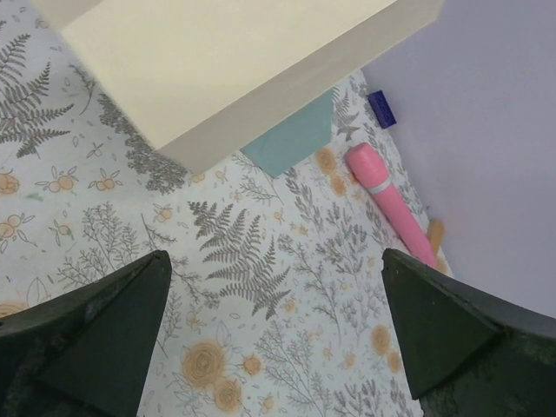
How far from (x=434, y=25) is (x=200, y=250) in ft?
1.529

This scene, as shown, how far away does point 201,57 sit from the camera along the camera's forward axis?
6.87 inches

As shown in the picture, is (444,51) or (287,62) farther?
(444,51)

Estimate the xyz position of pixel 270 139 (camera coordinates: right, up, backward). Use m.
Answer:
(-0.010, 0.088, -0.484)

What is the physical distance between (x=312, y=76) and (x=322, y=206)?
1.029 feet

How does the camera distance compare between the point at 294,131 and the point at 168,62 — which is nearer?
the point at 168,62

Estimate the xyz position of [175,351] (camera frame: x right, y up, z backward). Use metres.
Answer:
(-0.098, -0.135, -0.353)

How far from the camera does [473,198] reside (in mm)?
602

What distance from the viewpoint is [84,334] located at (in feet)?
0.279

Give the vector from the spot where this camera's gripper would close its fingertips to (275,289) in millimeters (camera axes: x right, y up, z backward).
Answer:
(-2, -74, -286)

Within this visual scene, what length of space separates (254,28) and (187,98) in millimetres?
45

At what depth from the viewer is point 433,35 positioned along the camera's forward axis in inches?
21.78

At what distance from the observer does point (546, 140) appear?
503 millimetres

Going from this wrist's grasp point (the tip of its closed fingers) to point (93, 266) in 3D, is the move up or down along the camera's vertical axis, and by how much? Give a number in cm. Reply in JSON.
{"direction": "down", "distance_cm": 3.1}

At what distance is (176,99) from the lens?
7.06 inches

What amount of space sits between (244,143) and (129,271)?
14.5 centimetres

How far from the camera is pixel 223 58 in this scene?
177 millimetres

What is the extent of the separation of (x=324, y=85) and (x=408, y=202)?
45.9 cm

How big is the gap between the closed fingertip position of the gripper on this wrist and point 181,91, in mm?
93

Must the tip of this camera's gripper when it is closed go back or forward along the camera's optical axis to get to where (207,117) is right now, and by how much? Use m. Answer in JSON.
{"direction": "forward", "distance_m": 0.039}

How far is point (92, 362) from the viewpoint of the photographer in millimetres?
89

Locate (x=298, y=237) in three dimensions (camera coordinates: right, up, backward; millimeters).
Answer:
(26, -37, -474)

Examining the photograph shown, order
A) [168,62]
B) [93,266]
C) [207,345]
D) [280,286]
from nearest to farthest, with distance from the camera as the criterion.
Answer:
1. [168,62]
2. [93,266]
3. [207,345]
4. [280,286]

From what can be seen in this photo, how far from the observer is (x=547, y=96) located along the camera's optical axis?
483 millimetres

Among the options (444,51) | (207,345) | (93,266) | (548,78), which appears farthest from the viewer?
(444,51)

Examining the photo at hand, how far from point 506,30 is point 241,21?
1.545ft

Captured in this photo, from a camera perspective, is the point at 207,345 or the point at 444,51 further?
the point at 444,51
